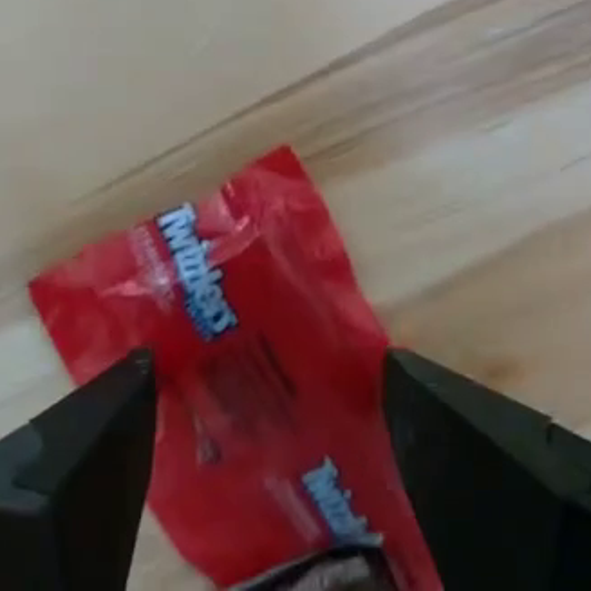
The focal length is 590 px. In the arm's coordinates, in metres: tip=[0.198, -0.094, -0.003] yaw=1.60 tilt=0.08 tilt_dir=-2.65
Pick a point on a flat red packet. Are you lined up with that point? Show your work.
Flat red packet: pixel (241, 375)
Spot straight below the gripper: (272, 369)
Offset right in the image ≈ -0.006 m
Offset up in the image ≈ -0.001 m
Image right, in the arm's axes = (cos(yaw), sin(yaw)) = (cos(1.60), sin(1.60)) = (-0.029, 1.000)
Image up, in the arm's axes = (-sin(yaw), cos(yaw)) = (-1.000, -0.029)
Move = offset right * image right + offset up * image up = -0.006 * (-0.029, 1.000) + (-0.001) * (-1.000, -0.029) = (0.001, -0.006) m
New position = tip + move = (0.198, -0.094) + (0.001, -0.006) = (0.199, -0.100) m
Length of the move = sqrt(0.001^2 + (-0.006)^2) = 0.006 m
Lined up (within 0.02 m)? 0.006 < 0.02, so yes
